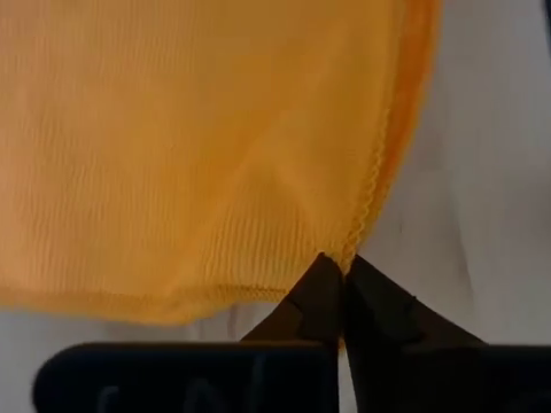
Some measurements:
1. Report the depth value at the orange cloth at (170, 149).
6.0 inches
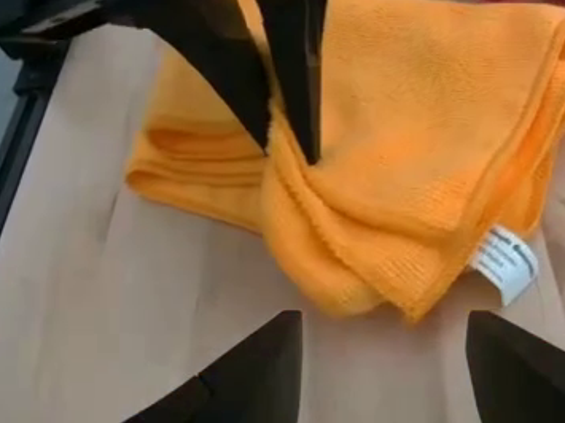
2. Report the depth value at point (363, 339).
7.2 inches
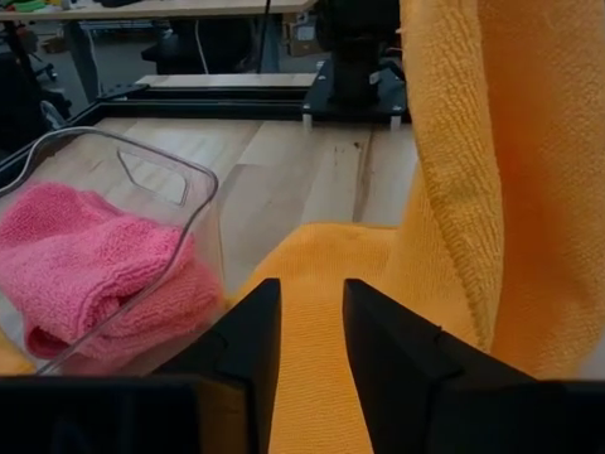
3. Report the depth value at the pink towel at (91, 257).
9.0 inches
